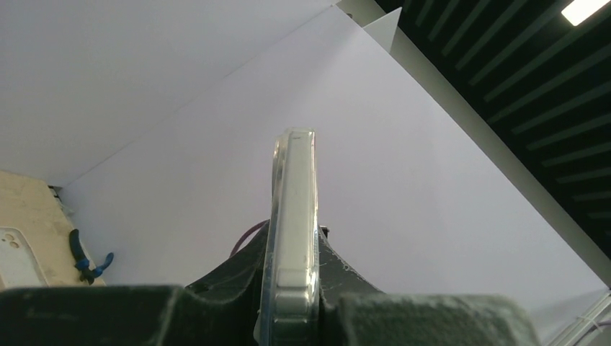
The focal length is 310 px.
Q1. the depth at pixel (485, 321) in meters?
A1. 0.03 metres

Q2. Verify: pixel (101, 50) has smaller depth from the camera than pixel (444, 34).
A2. yep

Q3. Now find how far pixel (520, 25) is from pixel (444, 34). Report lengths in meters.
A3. 0.55 metres

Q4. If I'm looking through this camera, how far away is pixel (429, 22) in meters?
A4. 2.34 metres

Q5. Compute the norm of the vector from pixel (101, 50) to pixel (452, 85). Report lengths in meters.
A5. 2.56 metres

